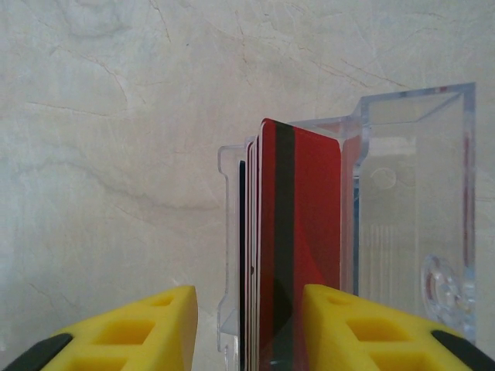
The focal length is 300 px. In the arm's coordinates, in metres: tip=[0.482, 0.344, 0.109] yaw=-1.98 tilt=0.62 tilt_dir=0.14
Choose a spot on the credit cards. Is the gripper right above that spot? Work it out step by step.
Credit cards: at (298, 232)
Spot straight below the gripper: (248, 301)
Gap right in the picture ≈ 0.014 m
Gap up in the picture ≈ 0.021 m
Picture right, in the arm's axes = (cos(yaw), sin(yaw)) = (cos(-1.98), sin(-1.98)) = (-0.398, -0.917)
Picture up, in the arm's axes = (-sin(yaw), cos(yaw)) = (0.917, -0.398)
Move = gap right × picture right + gap up × picture up = 0.014 × (-0.398, -0.917) + 0.021 × (0.917, -0.398) = (0.014, -0.021) m
Target = tip + move = (0.482, 0.344) + (0.014, -0.021) = (0.496, 0.323) m
Length of the move = √(0.014² + (-0.021)²) = 0.025 m
Lined up (within 0.02 m)? 0.025 ≥ 0.02, so no
